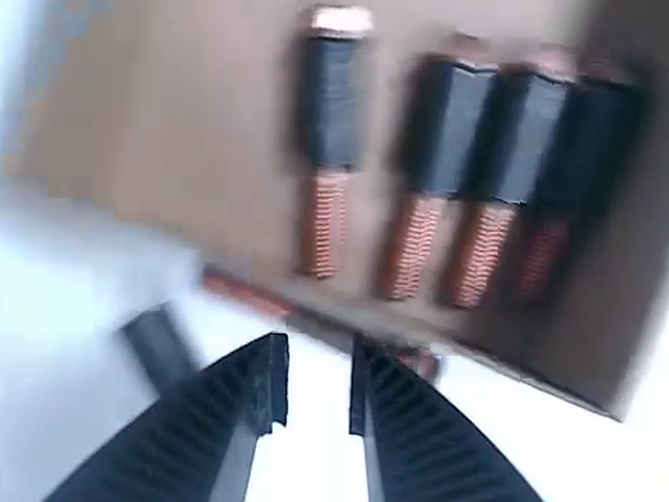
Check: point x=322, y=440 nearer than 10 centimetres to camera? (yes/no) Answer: no
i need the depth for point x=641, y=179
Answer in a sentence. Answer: Along the camera's viewing axis, point x=641, y=179 is 15 centimetres out.
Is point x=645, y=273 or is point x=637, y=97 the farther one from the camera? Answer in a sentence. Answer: From the camera's viewpoint, the farther of point x=645, y=273 and point x=637, y=97 is point x=637, y=97.
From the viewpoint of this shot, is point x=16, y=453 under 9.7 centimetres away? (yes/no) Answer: no
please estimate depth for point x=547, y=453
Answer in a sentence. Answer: By my estimate, point x=547, y=453 is 19 centimetres from the camera.
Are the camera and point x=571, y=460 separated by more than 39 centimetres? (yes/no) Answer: no
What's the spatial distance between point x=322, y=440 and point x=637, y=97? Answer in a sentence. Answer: The actual distance between point x=322, y=440 and point x=637, y=97 is close to 13 centimetres.
